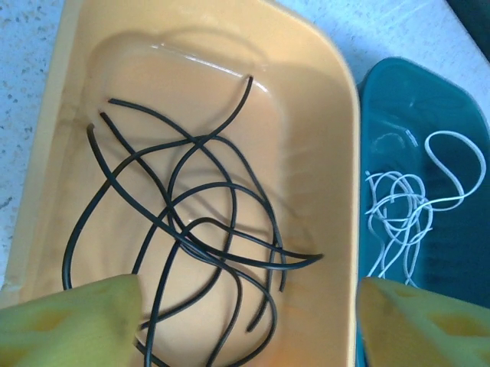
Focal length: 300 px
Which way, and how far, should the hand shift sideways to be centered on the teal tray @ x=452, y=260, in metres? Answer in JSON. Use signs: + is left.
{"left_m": -0.187}
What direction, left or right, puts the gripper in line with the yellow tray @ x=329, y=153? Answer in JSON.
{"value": "right"}
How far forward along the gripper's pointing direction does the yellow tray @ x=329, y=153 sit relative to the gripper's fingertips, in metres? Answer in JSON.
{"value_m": 0.119}
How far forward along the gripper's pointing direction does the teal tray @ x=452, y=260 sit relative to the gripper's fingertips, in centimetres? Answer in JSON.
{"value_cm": 14.6}
